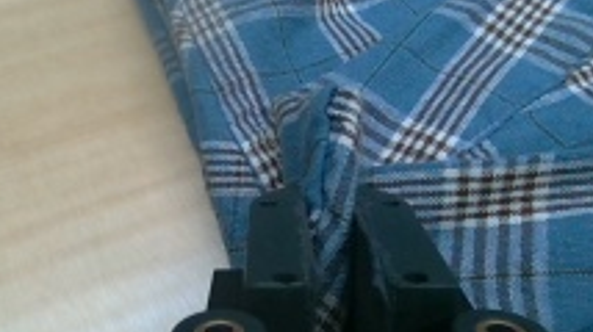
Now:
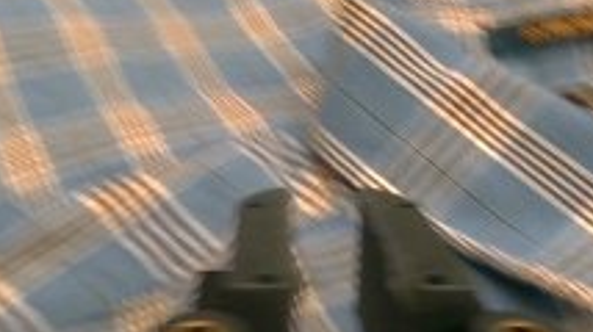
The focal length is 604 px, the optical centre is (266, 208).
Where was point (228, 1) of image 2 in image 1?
out of view
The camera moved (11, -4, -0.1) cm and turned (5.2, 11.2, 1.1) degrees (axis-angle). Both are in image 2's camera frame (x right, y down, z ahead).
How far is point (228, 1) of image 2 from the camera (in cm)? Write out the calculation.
In image 1: out of view, so can't triangulate
Depth by eye ~ 23.1 cm
